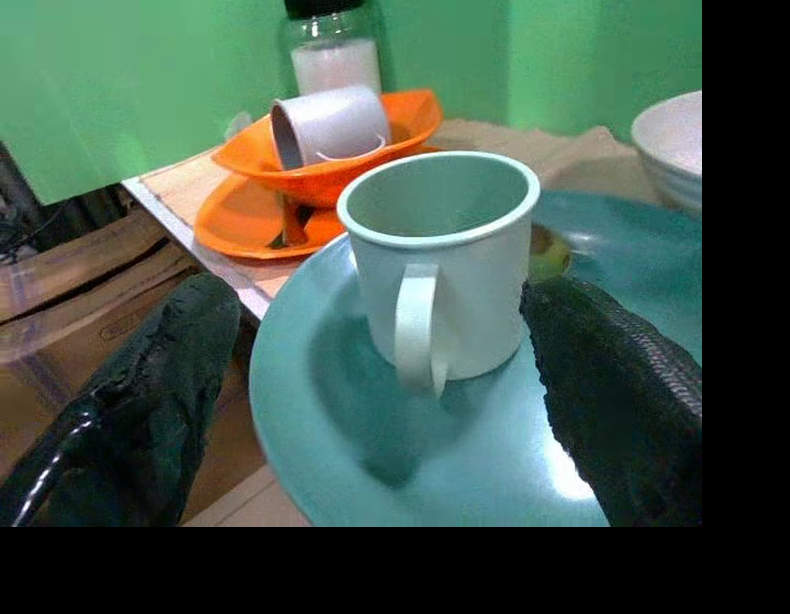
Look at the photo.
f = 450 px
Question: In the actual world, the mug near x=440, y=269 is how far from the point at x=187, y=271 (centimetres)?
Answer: 55.6cm.

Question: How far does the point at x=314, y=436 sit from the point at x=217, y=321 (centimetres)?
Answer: 10.2cm.

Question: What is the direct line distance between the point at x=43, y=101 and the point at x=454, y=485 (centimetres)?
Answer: 55.2cm.

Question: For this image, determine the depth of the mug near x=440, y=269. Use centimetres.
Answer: 15.7cm.

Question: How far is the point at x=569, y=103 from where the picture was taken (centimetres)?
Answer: 38.8cm.

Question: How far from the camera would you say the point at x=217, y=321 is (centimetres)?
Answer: 8.7cm.

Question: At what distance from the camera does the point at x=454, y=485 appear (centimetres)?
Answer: 15.9cm.

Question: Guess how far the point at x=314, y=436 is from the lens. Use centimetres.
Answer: 17.1cm.

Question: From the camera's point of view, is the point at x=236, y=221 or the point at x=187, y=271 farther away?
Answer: The point at x=187, y=271.

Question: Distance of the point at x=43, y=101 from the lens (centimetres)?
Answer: 48.1cm.

